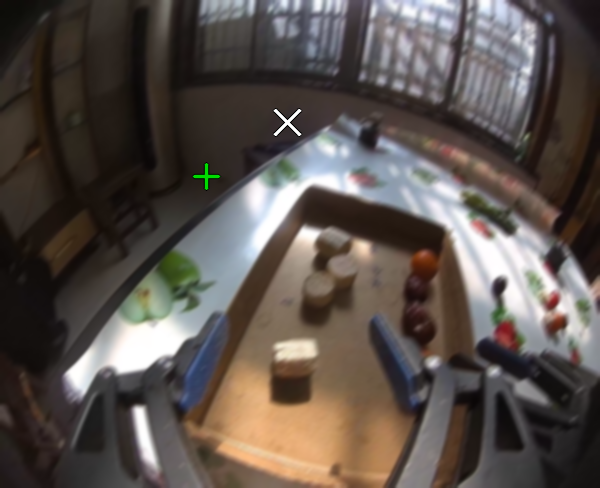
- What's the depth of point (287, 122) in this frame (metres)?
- That's 1.257 metres.
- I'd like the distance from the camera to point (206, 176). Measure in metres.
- The camera is 1.766 metres from point (206, 176).
